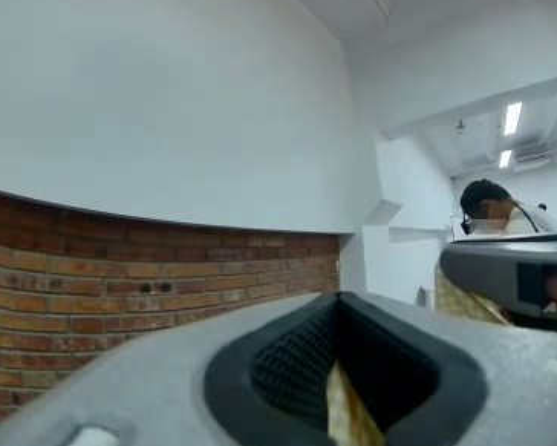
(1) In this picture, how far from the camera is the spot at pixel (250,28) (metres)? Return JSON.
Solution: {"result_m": 0.965}
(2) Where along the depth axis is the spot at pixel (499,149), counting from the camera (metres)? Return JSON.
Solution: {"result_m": 3.232}
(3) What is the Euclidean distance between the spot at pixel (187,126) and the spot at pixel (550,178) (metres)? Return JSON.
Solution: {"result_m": 6.478}
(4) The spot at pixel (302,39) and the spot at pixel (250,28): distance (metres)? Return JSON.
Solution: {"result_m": 0.473}
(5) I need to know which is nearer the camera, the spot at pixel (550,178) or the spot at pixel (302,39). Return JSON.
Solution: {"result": "spot at pixel (302,39)"}
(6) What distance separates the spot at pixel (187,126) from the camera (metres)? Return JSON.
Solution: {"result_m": 0.784}
